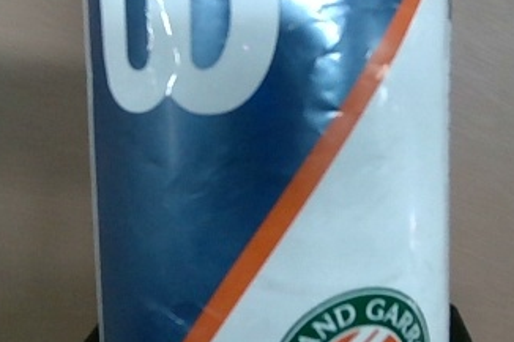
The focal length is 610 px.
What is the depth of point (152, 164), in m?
0.094
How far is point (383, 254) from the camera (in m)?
0.096
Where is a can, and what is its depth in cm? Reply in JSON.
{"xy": [265, 123], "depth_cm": 8.9}
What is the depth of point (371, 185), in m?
0.094
